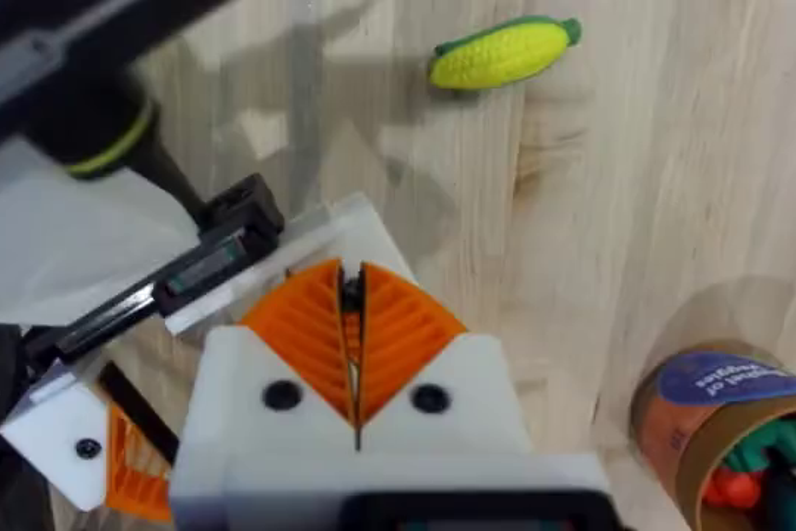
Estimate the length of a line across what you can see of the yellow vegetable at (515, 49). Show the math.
True span ≈ 9.4 cm
Opposite edges: (429, 79), (581, 28)
Apparent span = √((581 − 429)² + (79 − 28)²) = 160 px
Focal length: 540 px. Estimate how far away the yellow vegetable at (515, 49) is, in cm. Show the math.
Depth = focal length × true span ÷ apparent span = 540 × 9.4 ÷ 160 = 31.7 cm
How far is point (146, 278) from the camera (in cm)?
18.4
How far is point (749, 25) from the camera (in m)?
0.355
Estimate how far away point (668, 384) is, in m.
0.406
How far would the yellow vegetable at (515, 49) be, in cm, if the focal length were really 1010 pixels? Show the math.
Depth = focal length × true span ÷ apparent span = 1010 × 9.4 ÷ 160 = 59.3 cm
